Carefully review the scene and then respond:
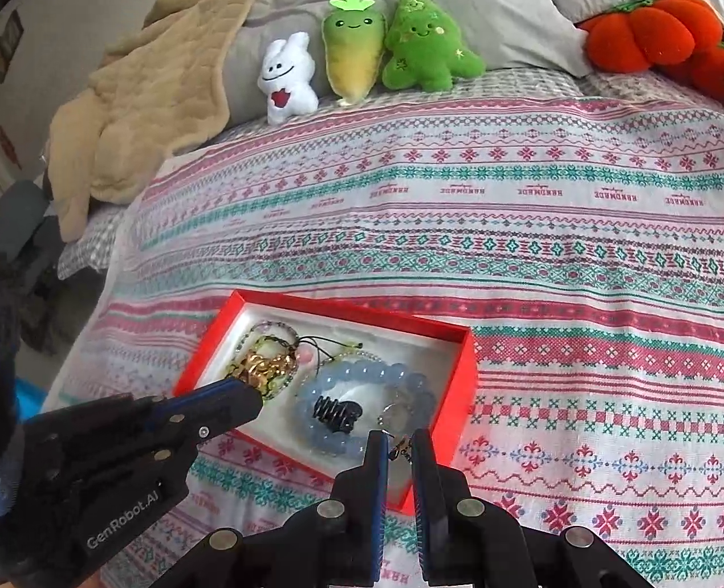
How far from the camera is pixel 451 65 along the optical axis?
1.533 feet

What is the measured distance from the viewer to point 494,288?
225 millimetres

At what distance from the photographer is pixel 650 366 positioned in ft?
0.508

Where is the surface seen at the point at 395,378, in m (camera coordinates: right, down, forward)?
(0.017, 0.043, 0.175)

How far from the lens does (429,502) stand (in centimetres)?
7.3

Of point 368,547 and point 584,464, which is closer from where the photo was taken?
point 368,547

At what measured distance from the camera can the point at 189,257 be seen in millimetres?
383

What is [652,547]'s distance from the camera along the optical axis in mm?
95

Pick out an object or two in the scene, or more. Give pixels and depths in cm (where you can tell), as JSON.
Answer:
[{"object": "red jewelry box", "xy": [456, 395], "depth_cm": 15.7}, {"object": "beige blanket", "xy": [153, 103], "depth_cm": 70.3}, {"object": "small earring", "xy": [397, 450]}, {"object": "blue bead bracelet", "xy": [365, 375]}]

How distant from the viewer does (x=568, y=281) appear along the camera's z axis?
21.4 cm

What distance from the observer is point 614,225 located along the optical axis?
0.763ft

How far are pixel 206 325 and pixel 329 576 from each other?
0.982 feet

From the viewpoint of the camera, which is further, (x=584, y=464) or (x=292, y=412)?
(x=292, y=412)

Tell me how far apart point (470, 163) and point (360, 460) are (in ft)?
0.937

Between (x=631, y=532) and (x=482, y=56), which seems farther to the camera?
(x=482, y=56)

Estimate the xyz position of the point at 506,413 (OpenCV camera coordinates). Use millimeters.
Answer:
(81, 66, 177)

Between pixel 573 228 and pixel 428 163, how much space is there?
156 mm
